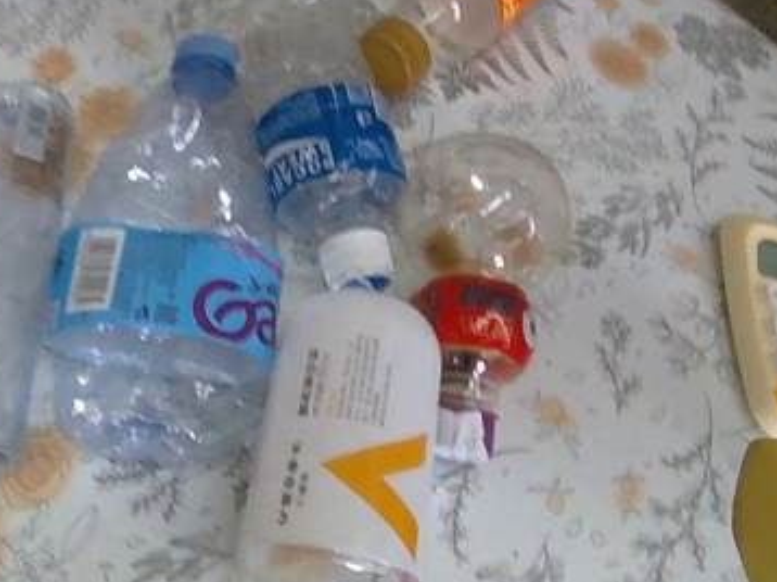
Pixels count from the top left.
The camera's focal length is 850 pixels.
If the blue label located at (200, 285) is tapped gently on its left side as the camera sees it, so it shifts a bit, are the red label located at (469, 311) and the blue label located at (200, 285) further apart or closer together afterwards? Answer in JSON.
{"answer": "closer together"}
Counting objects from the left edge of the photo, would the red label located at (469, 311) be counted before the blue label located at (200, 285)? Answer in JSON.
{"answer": "no"}
